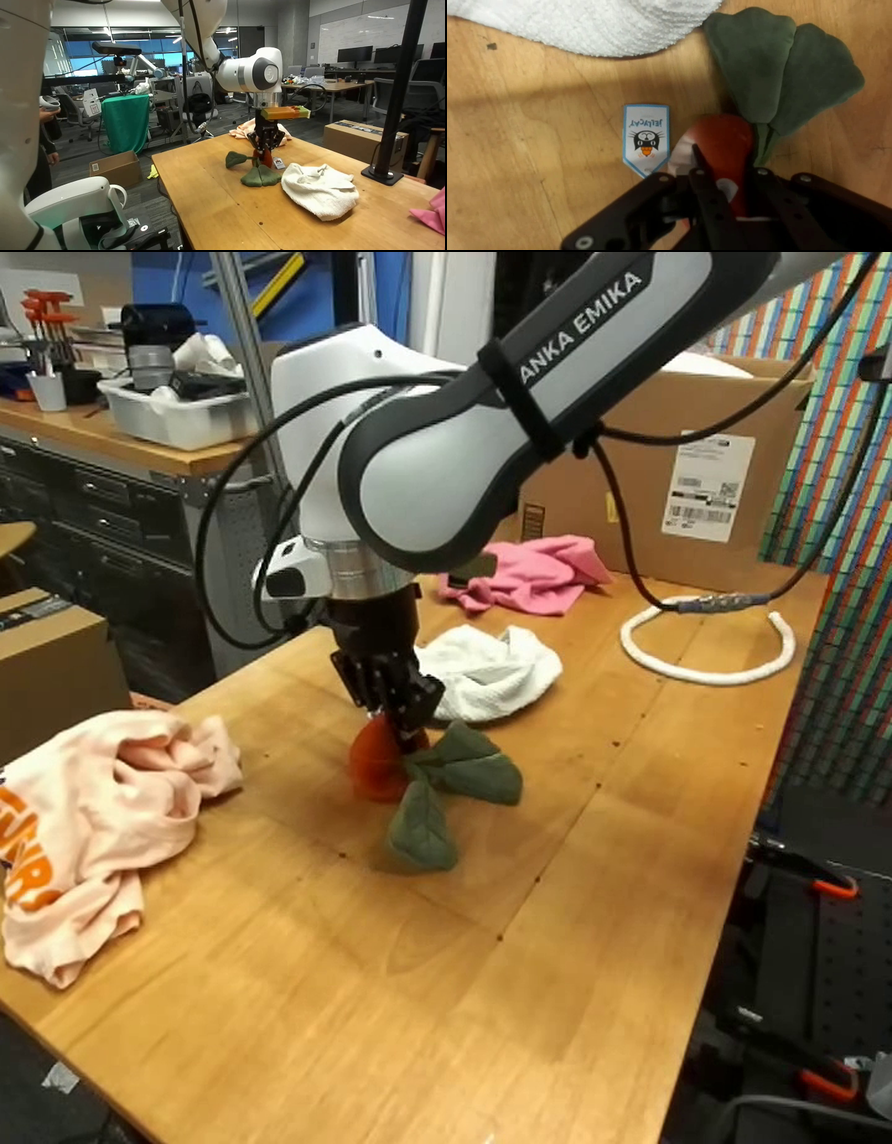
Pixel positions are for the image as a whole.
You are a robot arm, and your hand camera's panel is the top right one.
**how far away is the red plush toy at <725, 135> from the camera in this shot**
14.5 cm

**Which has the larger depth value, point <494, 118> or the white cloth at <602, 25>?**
Point <494, 118>

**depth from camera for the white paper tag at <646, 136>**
18.5 cm

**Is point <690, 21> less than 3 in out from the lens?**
No

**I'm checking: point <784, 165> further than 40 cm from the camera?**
No

